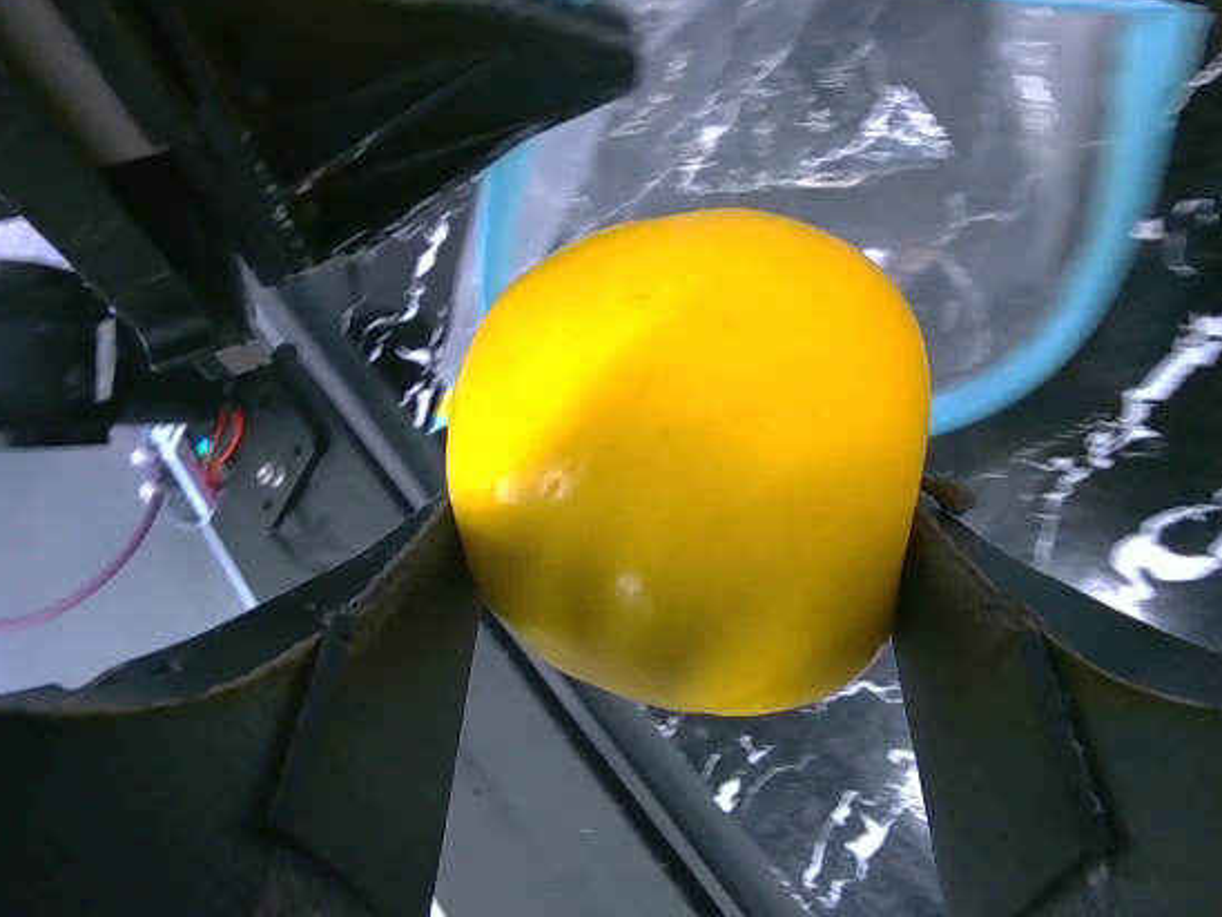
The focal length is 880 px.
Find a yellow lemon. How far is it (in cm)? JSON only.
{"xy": [690, 413], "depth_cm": 10.9}
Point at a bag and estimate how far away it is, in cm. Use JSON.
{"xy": [893, 59], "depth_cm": 31.0}
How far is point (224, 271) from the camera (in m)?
0.143
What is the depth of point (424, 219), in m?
0.431
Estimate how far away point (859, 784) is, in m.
0.309
